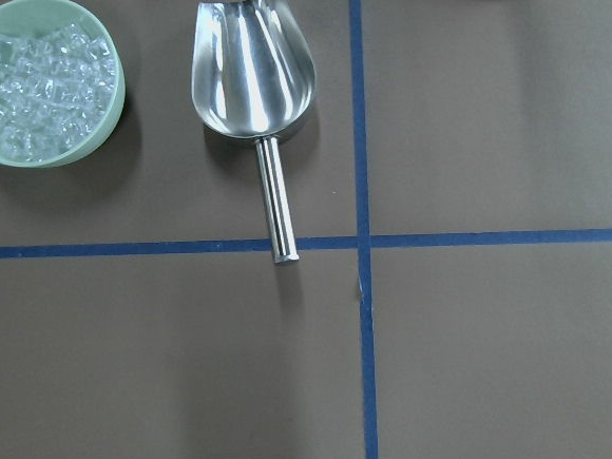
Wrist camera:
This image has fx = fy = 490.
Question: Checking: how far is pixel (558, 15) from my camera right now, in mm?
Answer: I'd estimate 409 mm.

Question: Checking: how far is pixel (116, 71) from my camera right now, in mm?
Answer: I'd estimate 360 mm.

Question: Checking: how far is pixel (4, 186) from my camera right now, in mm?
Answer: I'd estimate 414 mm.

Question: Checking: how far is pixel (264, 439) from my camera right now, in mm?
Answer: I'd estimate 378 mm.

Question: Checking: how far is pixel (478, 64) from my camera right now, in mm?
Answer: I'd estimate 407 mm.

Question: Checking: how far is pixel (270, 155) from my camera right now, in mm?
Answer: I'd estimate 358 mm.

